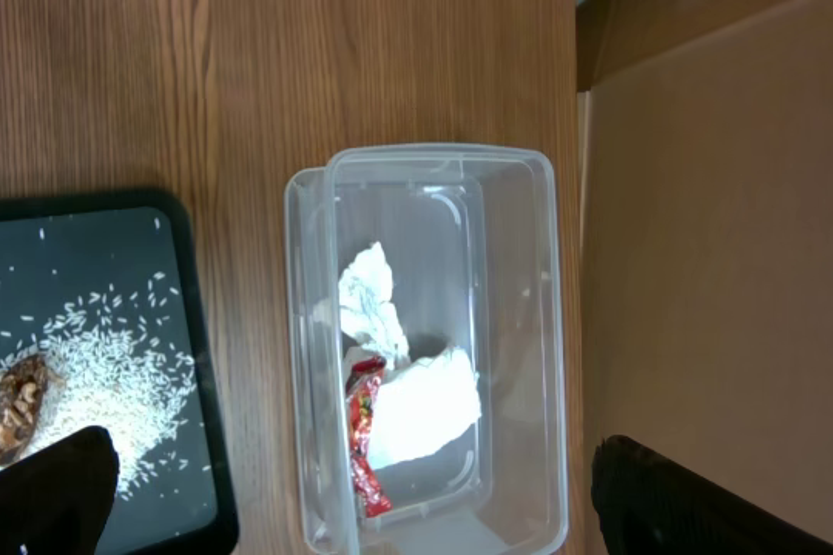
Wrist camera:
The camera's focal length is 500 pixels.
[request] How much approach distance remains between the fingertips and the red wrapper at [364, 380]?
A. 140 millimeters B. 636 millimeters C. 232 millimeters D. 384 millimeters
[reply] C
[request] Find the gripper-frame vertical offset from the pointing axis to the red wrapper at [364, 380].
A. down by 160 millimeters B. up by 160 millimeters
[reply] A
